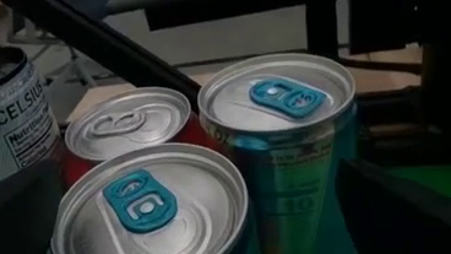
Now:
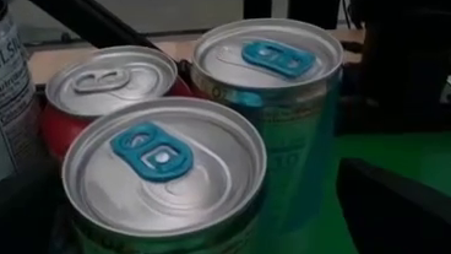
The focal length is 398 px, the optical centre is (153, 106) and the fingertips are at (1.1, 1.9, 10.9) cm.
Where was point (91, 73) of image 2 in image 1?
[110, 115]
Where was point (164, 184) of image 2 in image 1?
[146, 235]
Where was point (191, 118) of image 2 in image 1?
[186, 164]
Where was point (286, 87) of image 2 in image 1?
[290, 129]
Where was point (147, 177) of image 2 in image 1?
[131, 228]
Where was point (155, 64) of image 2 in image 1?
[172, 104]
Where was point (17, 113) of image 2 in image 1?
[38, 158]
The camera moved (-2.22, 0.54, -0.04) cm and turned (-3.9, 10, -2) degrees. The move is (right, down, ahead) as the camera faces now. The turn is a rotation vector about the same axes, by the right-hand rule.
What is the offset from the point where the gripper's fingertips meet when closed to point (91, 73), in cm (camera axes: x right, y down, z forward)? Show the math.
In image 1: (110, 115)
Lens distortion: small
Without the rotation = (110, 115) rotated by (3.9, -10, 2) degrees = (38, 85)
Shift in x = 38 - 91 = -53 px
Pixels from centre = 38 - 153 = -115 px
Depth = (focal length · move right - pixels from centre · move ahead) / shift = (398 · (-2.22) - (-115) · (-0.04)) / (-53) = (-883.56 - 4.6) / (-53) = -888.16 / (-53) = 16.8 cm
Right of the camera = (x - centre x) · depth / focal length = (91 - 153) · 16.8 / 398 = -2.6 cm
Down from the camera = (y - centre y) · depth / focal length = (73 - 106) · 16.8 / 398 = -1.4 cm
From the fingertips = (right, down, depth) - fingertips = (-2.6, -1.4, 16.8) - (1.1, 1.9, 10.9) = (-3.7, -3.3, 5.9) cm
Would the fingertips close on that exact spot? no
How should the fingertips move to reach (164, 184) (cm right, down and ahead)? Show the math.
In image 1: (146, 235)
Lens distortion: small
Without the rotation = (146, 235) rotated by (3.9, -10, 2) degrees = (72, 206)
Shift in x = 72 - 164 = -92 px
Pixels from centre = 72 - 153 = -81 px
Depth = (focal length · move right - pixels from centre · move ahead) / shift = (398 · (-2.22) - (-81) · (-0.04)) / (-92) = (-883.56 - 3.24) / (-92) = -886.8 / (-92) = 9.6 cm
Right of the camera = (x - centre x) · depth / focal length = (164 - 153) · 9.6 / 398 = 0.3 cm
Down from the camera = (y - centre y) · depth / focal length = (184 - 106) · 9.6 / 398 = 1.9 cm
From the fingertips = (right, down, depth) - fingertips = (0.3, 1.9, 9.6) - (1.1, 1.9, 10.9) = (-0.8, 0.0, -1.3) cm
Would the fingertips close on that exact spot? yes
